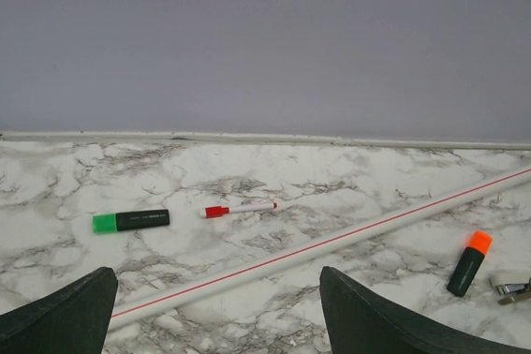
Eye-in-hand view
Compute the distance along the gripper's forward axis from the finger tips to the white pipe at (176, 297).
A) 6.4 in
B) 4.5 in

A

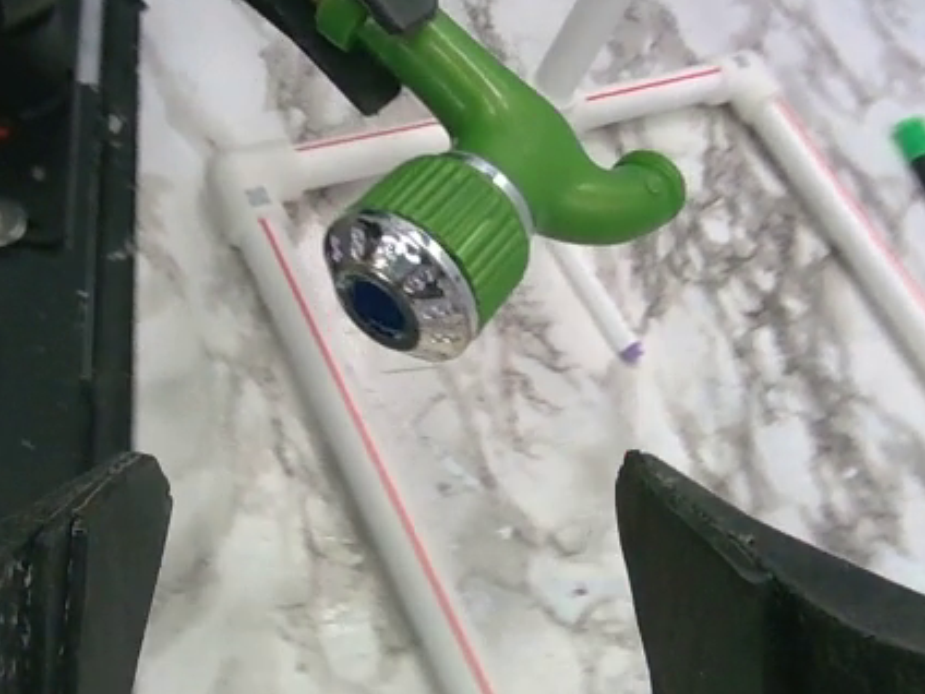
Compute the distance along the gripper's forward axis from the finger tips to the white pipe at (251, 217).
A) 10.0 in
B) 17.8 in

A

